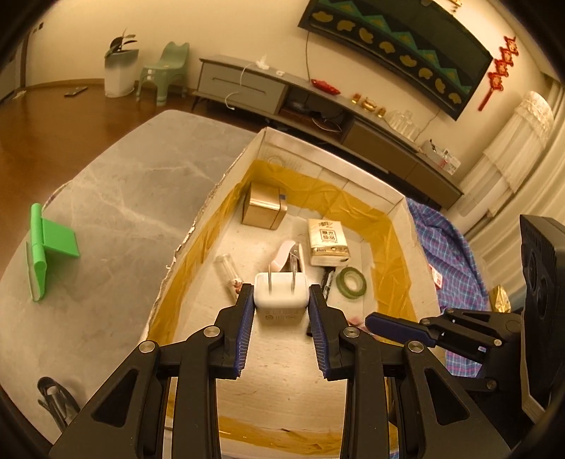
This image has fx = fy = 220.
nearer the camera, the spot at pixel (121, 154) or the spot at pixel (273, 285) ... spot at pixel (273, 285)
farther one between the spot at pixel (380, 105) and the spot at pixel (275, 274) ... spot at pixel (380, 105)
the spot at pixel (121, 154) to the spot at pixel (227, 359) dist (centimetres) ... 40.8
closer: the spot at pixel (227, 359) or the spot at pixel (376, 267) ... spot at pixel (227, 359)
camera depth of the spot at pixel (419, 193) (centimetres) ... 162.8
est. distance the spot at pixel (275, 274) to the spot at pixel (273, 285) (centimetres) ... 0.6
